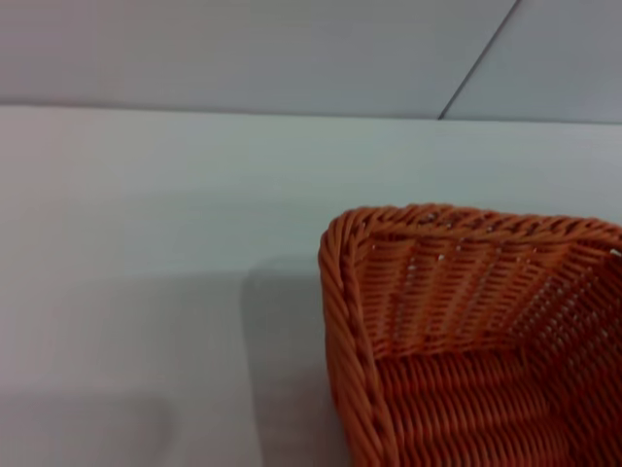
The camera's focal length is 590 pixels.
[request] In this picture, how far from the camera is the spot at (101,305)?
[reply] ~30.3cm
[request] Depth check: which is nearer the camera, the spot at (68,212) or the spot at (346,46)?
[reply] The spot at (68,212)
[request] closer to camera: the spot at (564,89) or the spot at (370,31)?
[reply] The spot at (370,31)
[request] Estimate how far from the lens the spot at (77,217) is.
[reply] ~32.9cm
